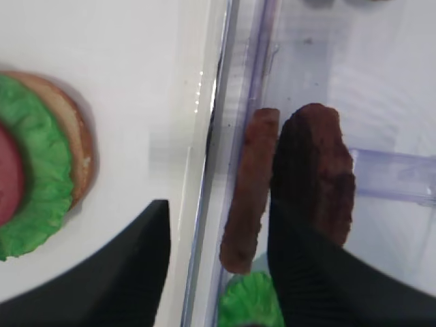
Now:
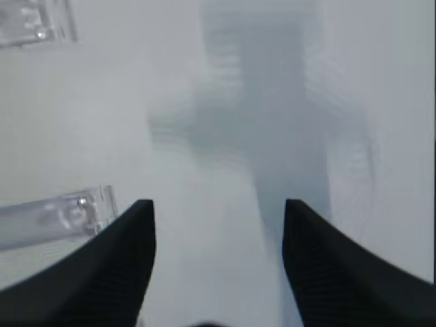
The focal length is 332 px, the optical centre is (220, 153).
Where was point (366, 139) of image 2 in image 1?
out of view
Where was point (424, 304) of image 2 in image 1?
on the gripper
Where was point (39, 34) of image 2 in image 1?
out of view
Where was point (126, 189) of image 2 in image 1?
out of view
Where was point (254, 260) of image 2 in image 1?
out of view
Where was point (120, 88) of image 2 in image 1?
out of view
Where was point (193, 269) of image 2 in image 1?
out of view
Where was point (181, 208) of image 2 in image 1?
out of view
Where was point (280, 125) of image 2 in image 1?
out of view
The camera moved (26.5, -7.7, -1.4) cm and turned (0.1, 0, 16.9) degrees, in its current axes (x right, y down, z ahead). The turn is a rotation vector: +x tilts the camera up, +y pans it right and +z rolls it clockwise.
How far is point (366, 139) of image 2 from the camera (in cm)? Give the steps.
In image 1: out of view, so can't triangulate
Estimated depth ≈ 26.8 cm
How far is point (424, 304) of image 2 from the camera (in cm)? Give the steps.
In image 1: it moves with the camera, so can't triangulate
Estimated depth ≈ 5.8 cm
